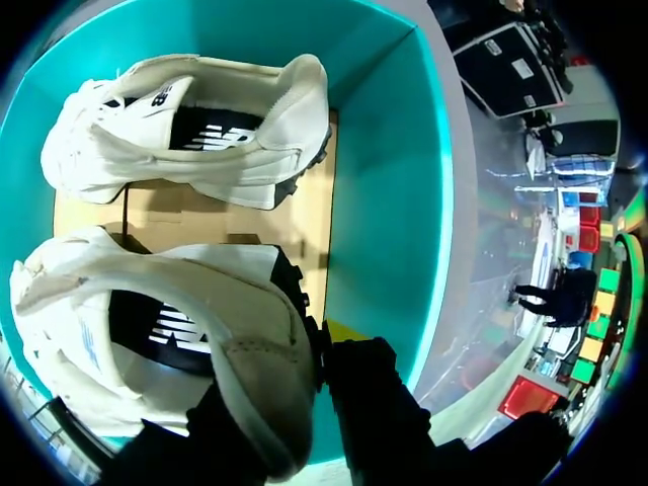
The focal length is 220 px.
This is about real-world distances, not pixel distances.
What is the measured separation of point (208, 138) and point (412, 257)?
0.157 meters

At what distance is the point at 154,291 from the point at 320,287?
164 mm

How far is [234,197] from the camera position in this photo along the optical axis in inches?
6.48

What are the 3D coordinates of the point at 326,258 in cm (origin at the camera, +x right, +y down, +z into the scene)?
(1.0, 1.6, 21.2)

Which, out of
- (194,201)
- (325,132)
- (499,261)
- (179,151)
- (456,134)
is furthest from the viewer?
(499,261)

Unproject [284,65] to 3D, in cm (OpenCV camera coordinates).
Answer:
(-2.6, -14.3, 12.8)

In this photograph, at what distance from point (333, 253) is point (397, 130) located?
0.124 m

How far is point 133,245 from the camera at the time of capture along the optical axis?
0.490 feet

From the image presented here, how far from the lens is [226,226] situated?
0.181m

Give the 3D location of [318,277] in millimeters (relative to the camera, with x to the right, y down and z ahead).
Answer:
(2, 35, 211)

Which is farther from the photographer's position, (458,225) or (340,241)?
(458,225)

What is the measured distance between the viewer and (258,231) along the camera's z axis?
0.190 m

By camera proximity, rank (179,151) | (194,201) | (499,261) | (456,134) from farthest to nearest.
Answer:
1. (499,261)
2. (456,134)
3. (194,201)
4. (179,151)

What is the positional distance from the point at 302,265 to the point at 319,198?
0.218ft

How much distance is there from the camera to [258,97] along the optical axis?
11.8cm

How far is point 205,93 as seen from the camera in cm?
11.1

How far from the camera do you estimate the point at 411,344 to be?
0.307ft

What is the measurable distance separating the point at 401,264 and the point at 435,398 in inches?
19.47

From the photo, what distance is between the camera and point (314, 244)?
20.7 centimetres

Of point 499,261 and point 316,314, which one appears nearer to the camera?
point 316,314

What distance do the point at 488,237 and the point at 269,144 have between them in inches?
17.21

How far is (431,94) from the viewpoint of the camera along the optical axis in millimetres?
80

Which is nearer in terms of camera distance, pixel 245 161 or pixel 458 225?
pixel 245 161
